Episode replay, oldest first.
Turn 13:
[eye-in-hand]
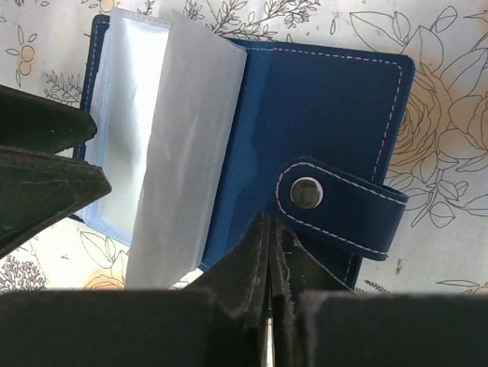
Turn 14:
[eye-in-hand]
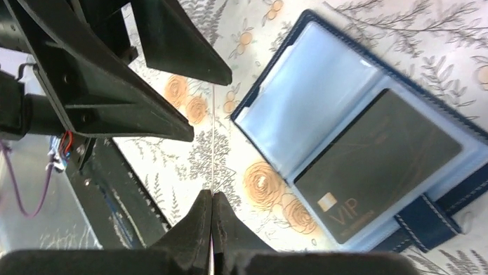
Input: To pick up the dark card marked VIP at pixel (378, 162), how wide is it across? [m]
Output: About 0.052m, judging by the image.
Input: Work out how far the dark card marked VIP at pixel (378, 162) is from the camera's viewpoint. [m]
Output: Maybe 0.178m.
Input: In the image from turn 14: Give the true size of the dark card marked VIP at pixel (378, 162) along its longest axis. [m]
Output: Roughly 0.083m at its longest.
